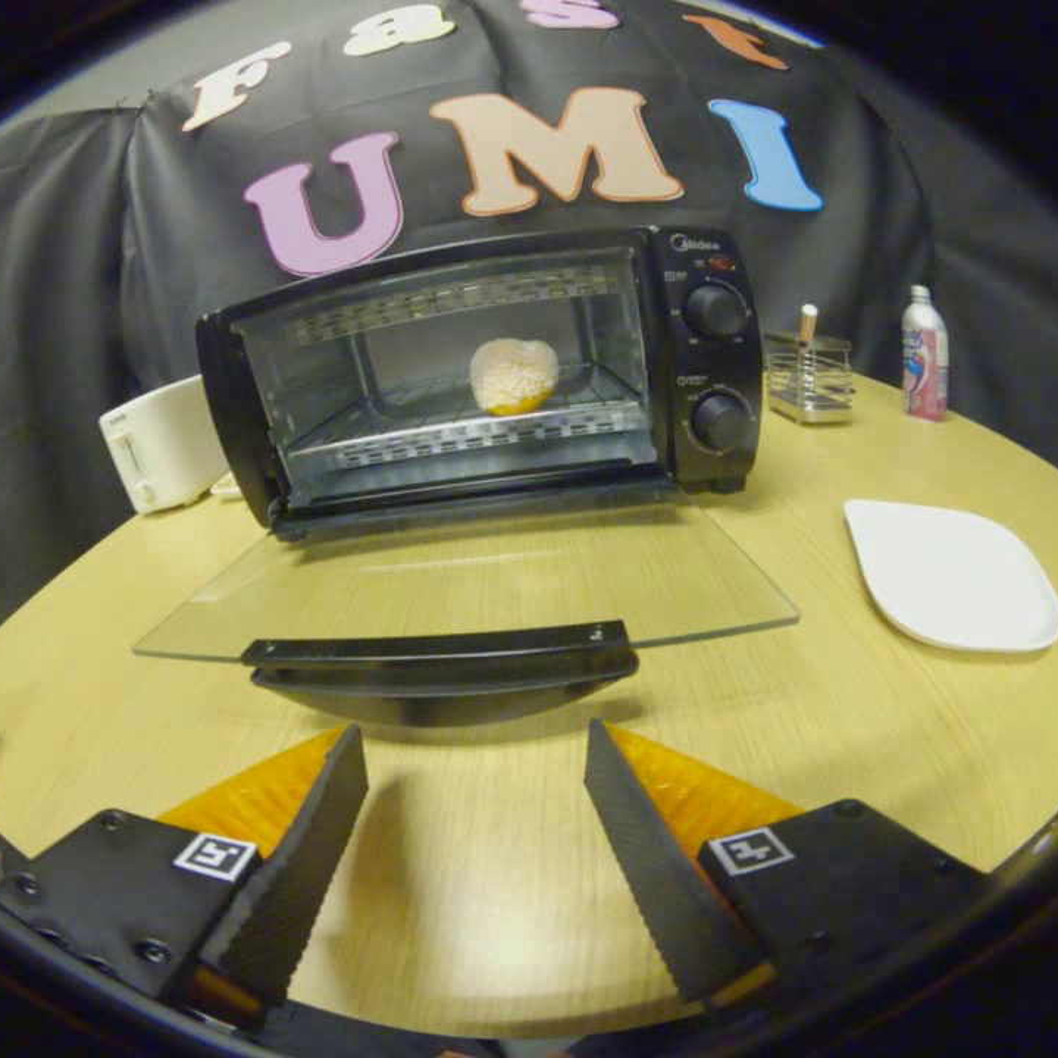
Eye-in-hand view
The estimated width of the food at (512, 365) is 5.2 cm.
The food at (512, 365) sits 27.2 cm from the camera.
